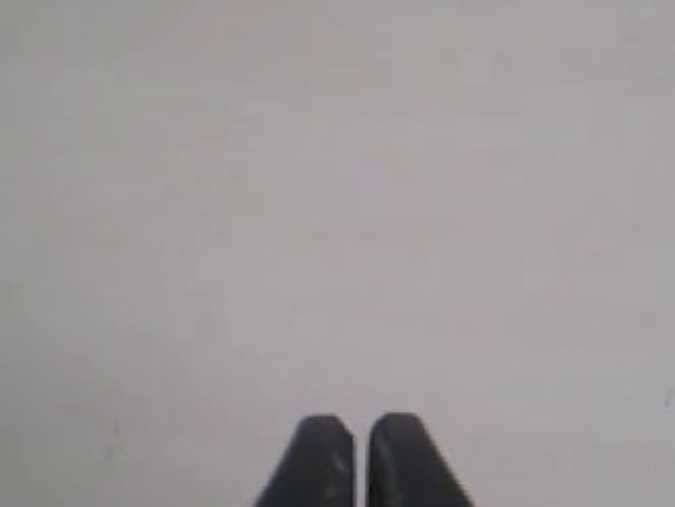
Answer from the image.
1. Estimate the distance between the camera and pixel [259, 319]. Use centimeters.
Around 37.0 centimeters
2. Which is nearer in depth, pixel [46, 471] or pixel [581, 493]?
Pixel [581, 493]
3. Relative to pixel [341, 399], how far back does pixel [292, 148] sit in centimeters?
Around 5.3 centimeters
4. Pixel [452, 499] or pixel [220, 368], farther from camera?
Pixel [220, 368]
5. Work out how far pixel [259, 319] is from pixel [341, 399]. Use centimeters.
Around 4.9 centimeters
